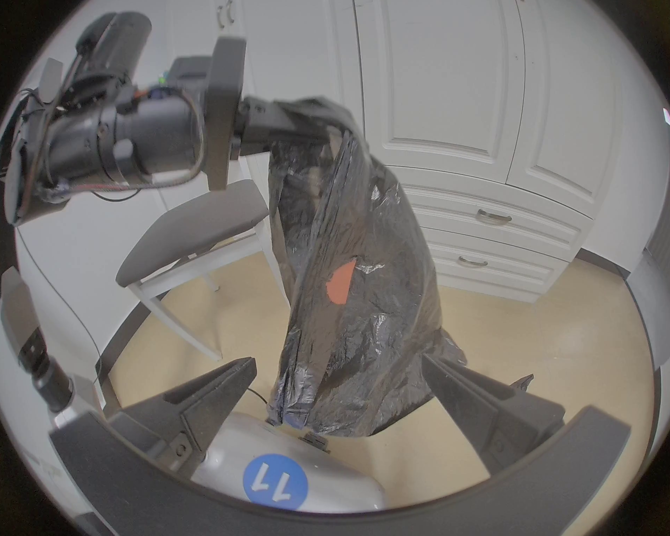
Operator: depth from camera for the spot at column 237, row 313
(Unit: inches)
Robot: 26.9 in
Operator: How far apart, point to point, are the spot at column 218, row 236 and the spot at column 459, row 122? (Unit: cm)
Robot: 58.5 cm
